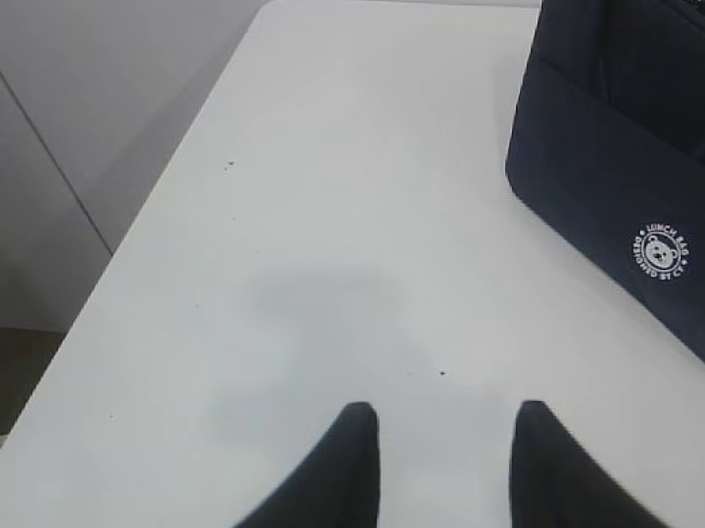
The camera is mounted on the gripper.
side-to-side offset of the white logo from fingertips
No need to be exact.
right 121 mm

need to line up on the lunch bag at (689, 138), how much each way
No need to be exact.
right 121 mm, up 18 mm

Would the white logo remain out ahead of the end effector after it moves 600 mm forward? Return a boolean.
false

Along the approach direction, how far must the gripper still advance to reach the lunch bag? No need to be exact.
~226 mm

